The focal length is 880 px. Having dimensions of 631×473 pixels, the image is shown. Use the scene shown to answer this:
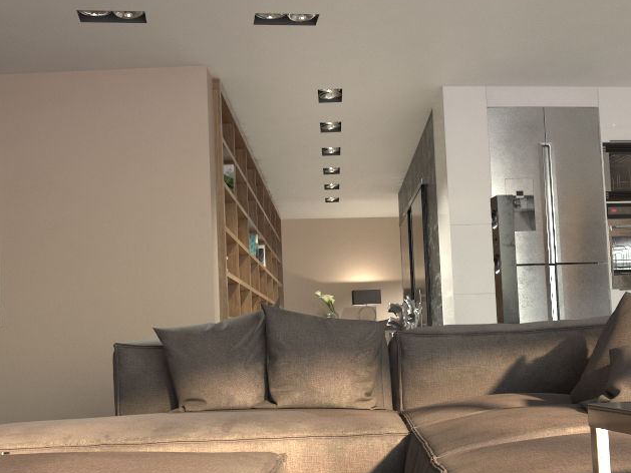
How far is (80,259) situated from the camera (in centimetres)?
576

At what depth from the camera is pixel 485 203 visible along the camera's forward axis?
648 centimetres

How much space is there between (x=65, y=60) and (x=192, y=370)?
3239mm

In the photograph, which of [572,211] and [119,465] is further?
[572,211]

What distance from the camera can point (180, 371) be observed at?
313 centimetres

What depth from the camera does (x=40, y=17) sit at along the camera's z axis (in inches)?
196

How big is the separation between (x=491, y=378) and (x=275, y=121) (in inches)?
179

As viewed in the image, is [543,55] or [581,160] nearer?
[543,55]

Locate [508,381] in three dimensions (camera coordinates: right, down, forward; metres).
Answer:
(0.71, 0.53, 3.20)

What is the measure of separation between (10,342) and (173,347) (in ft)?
9.67

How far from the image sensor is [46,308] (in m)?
5.73

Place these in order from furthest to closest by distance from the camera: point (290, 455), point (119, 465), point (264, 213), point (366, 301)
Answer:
point (366, 301)
point (264, 213)
point (290, 455)
point (119, 465)

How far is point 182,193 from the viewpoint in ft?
19.0

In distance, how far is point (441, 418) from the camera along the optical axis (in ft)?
8.55

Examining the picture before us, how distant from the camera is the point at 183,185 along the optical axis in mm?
5794

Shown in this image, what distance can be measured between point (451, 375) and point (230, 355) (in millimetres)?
818

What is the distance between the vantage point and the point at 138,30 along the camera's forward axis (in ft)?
17.1

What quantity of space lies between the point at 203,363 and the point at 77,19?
8.81 feet

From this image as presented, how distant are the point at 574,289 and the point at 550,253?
320 mm

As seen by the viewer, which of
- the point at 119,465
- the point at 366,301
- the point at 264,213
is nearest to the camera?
the point at 119,465

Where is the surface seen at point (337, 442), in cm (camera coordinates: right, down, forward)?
(6, 60, 254)

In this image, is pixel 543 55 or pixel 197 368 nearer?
pixel 197 368

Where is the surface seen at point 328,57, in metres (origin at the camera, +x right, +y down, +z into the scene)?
(0.09, -1.16, 5.81)
